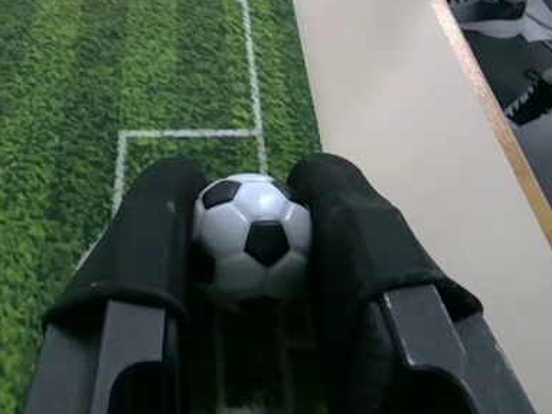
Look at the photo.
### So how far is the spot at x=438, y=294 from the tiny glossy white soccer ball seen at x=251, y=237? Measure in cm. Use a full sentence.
Measured in 3D, the distance from the spot at x=438, y=294 to the tiny glossy white soccer ball seen at x=251, y=237 is 2.6 centimetres.

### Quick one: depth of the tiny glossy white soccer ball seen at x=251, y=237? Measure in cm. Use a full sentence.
In camera coordinates, the tiny glossy white soccer ball seen at x=251, y=237 has a depth of 8.1 centimetres.

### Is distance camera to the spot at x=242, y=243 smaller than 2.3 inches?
Nope

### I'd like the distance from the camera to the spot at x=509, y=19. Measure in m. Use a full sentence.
Along the camera's viewing axis, the spot at x=509, y=19 is 1.174 metres out.

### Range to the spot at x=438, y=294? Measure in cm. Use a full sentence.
The depth of the spot at x=438, y=294 is 6.7 centimetres.

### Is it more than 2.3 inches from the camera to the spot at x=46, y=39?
Yep

